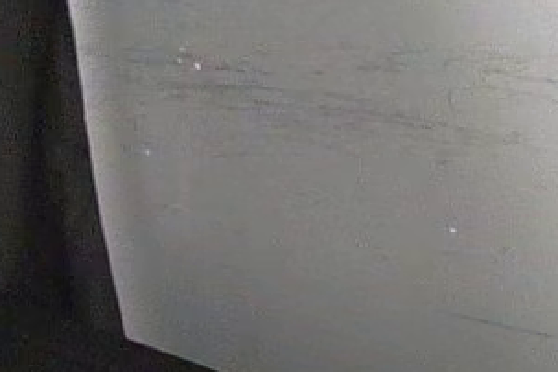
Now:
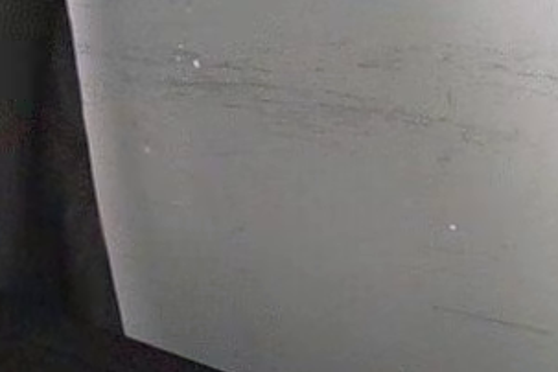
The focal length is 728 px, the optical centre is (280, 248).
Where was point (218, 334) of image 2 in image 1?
[218, 336]
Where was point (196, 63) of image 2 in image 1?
[197, 65]
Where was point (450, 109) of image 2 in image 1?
[450, 112]
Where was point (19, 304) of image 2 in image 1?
[20, 306]
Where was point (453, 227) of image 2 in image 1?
[453, 230]
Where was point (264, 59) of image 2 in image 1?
[264, 62]
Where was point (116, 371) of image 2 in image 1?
out of view
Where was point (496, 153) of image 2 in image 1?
[496, 156]
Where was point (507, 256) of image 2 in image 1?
[507, 259]
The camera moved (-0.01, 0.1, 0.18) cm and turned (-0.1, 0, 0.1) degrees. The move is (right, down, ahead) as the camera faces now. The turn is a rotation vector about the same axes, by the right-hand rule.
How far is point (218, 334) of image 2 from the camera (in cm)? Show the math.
In image 1: (218, 336)
Lens distortion: small
Corrected for the turn = (218, 336) rotated by (0.1, 0, -0.1) degrees = (218, 335)
Parallax in y = 335 - 334 = 1 px, too small to triangulate
Depth by eye ≈ 96.2 cm
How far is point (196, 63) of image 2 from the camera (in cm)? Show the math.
In image 1: (197, 65)
Lens distortion: small
Corrected for the turn = (197, 65) rotated by (0.1, 0, -0.1) degrees = (197, 64)
Parallax in x = 197 - 196 = 1 px, too small to triangulate
Depth by eye ≈ 84.3 cm
